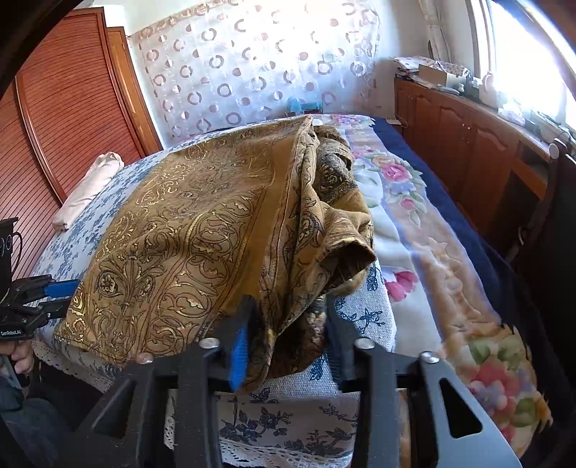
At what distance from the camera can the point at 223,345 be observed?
7.0 cm

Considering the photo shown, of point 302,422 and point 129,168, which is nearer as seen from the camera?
point 302,422

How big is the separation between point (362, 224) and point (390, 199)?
19.58 inches

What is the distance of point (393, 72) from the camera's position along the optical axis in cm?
129.1

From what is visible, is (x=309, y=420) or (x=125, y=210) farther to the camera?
(x=125, y=210)

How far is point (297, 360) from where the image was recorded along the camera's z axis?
9.2cm

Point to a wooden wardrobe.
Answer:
(65, 119)

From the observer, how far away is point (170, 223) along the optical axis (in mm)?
144

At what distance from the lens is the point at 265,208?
0.465ft

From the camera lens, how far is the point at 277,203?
14.1 cm

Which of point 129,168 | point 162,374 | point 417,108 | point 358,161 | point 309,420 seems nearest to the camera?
point 162,374

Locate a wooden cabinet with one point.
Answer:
[471, 143]

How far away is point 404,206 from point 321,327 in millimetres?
534

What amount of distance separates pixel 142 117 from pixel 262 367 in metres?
2.27

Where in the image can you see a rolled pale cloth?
(90, 187)

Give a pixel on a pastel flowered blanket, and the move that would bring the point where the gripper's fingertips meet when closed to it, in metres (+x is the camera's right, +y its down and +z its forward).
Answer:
(432,252), offset (0.307, -0.024, 0.269)

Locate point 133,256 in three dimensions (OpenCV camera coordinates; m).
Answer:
(-0.109, 0.007, 0.132)

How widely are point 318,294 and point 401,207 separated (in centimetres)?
52.3

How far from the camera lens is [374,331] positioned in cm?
10.8

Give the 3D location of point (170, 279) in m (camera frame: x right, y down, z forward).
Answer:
(-0.070, 0.020, 0.120)

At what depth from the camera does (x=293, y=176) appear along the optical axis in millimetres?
143
